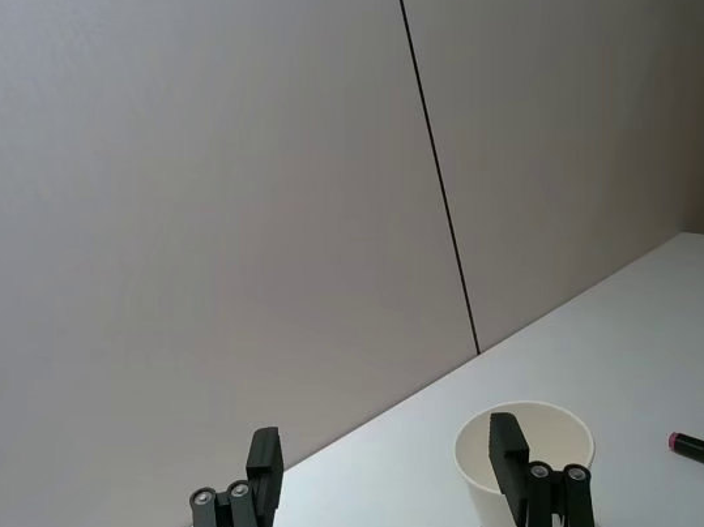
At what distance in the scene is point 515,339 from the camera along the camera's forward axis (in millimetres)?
655

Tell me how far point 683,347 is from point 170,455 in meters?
0.576

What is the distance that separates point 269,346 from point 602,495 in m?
0.345

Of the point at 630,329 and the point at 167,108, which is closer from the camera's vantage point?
the point at 167,108

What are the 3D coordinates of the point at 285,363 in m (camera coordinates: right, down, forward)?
(-0.073, 0.110, 0.567)

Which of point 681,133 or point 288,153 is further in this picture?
point 681,133

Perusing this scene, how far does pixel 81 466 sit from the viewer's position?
483mm

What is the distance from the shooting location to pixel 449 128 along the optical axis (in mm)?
605

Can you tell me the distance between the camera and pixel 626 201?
78.5cm

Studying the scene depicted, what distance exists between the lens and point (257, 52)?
48.2cm

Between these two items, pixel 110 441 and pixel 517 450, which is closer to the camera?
pixel 517 450

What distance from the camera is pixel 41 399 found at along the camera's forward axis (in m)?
0.454

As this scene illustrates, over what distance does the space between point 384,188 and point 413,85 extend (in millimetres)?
116

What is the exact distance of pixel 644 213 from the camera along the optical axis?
814mm

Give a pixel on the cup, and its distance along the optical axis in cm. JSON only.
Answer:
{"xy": [555, 435], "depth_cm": 36.1}

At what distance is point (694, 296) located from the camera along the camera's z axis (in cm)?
65.6

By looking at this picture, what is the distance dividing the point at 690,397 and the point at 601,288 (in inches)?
9.53

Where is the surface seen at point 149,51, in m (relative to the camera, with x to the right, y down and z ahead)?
(-0.171, -0.180, 0.440)
